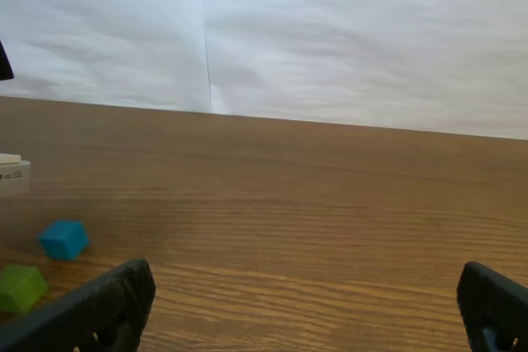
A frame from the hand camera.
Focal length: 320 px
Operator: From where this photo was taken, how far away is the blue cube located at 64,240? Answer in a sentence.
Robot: The picture puts the blue cube located at 64,240 at a depth of 12.0 inches.
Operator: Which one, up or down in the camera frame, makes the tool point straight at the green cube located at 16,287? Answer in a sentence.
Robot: To line up on the green cube located at 16,287, the camera view shows the gripper should go down.
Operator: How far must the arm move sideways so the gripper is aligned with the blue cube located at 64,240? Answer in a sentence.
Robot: The sideways correction needed to align the end effector with the blue cube located at 64,240 is 9.2 inches to the left.
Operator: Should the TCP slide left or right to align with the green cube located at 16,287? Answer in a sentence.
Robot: To line up with the green cube located at 16,287, the gripper must shift left.
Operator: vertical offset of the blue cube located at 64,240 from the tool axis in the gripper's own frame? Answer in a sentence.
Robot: The gripper's vertical error to the blue cube located at 64,240, expressed in its own frame, is 4.8 inches down.
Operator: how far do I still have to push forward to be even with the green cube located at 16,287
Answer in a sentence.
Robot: Along the tool axis, the green cube located at 16,287 sits beyond the tool tip by 4.1 inches.
